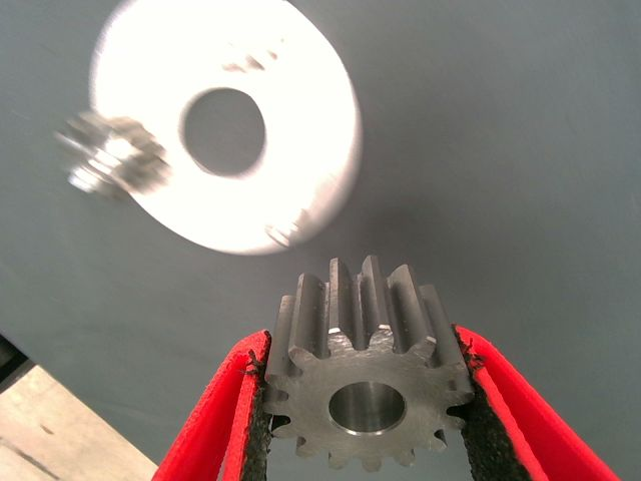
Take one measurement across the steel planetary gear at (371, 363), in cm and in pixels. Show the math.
Real size ≈ 3.8 cm
Edges: (269, 360), (465, 366)
Size in the image = √((465 - 269)² + (366 - 360)²) = 196 px
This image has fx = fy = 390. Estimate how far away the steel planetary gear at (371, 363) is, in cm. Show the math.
Depth = focal length × real size / size in the image = 390 × 3.8 / 196 = 7.6 cm
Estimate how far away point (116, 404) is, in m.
0.32
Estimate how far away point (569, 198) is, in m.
0.20
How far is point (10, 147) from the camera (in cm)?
22.1
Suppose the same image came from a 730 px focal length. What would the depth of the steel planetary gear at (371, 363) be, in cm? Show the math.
Depth = focal length × real size / size in the image = 730 × 3.8 / 196 = 14.2 cm
